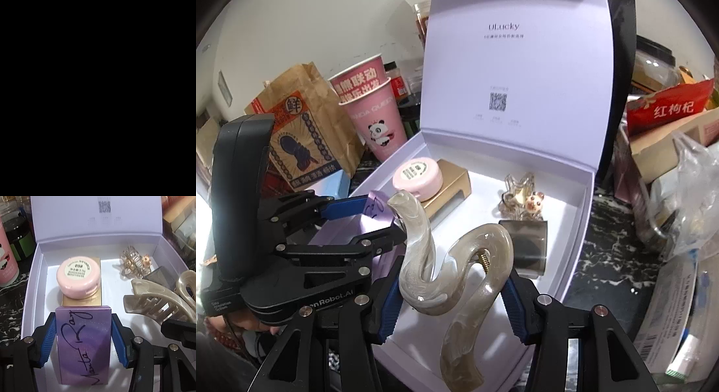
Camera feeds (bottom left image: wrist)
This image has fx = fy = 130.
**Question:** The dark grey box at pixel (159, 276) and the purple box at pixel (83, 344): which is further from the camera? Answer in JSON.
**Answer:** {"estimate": "dark grey box"}

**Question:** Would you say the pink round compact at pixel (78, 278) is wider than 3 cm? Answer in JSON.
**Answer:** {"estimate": true}

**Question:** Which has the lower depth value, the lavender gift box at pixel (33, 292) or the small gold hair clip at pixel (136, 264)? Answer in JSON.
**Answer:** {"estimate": "lavender gift box"}

